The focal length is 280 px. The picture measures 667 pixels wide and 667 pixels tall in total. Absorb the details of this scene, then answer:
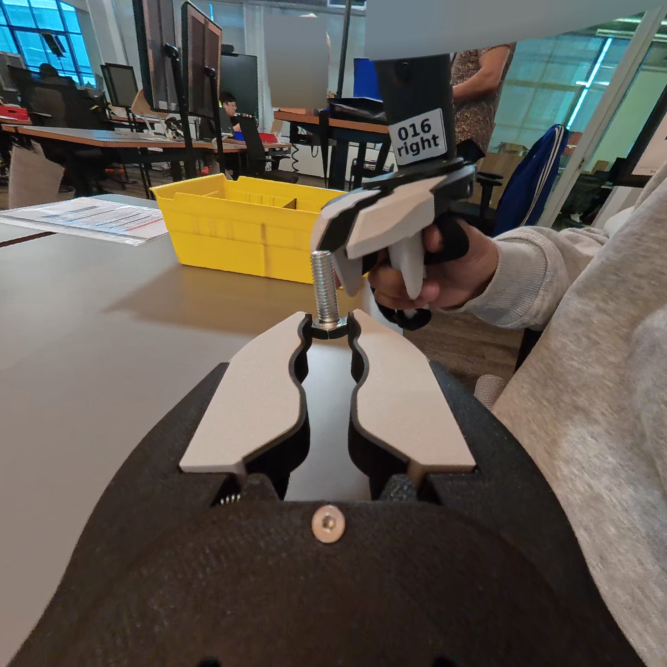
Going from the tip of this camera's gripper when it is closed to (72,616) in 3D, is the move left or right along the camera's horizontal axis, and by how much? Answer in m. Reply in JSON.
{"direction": "left", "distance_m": 0.039}

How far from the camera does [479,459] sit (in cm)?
6.5

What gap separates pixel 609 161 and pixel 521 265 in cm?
555.3

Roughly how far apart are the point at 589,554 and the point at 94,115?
4626 millimetres

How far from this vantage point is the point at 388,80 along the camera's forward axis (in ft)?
0.615

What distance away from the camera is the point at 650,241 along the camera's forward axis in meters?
0.188

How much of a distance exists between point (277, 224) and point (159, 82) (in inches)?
37.46

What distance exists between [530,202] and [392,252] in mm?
2057

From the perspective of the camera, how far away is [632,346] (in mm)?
184

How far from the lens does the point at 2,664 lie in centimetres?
11.0

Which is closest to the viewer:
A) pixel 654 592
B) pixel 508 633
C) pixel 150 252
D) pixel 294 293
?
pixel 508 633

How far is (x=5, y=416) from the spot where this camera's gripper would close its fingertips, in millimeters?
241

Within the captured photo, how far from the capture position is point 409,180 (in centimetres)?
18.7

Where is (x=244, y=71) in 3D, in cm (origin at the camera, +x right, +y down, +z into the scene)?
(-157.6, -465.3, 496.8)

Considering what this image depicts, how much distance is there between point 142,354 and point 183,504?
0.250 meters

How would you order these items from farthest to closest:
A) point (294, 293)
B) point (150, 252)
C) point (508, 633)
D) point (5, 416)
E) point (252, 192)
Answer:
point (252, 192)
point (150, 252)
point (294, 293)
point (5, 416)
point (508, 633)

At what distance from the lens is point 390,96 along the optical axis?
0.194 meters

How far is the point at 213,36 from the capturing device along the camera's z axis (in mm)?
1140

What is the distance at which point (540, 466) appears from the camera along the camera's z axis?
19.0 cm

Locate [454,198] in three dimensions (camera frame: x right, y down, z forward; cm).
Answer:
(6.7, -7.4, 15.4)

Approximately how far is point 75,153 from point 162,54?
5.427 feet

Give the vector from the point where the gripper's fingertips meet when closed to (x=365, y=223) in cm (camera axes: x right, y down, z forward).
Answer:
(1.6, -4.1, -1.6)

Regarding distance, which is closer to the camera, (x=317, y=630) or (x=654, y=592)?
(x=317, y=630)

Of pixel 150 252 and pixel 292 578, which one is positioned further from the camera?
pixel 150 252

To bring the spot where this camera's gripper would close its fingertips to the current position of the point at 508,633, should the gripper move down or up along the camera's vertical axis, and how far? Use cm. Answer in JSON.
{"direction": "down", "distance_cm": 5.1}

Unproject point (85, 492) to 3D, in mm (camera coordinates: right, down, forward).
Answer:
(-143, 92, 162)

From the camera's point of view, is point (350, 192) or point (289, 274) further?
point (289, 274)
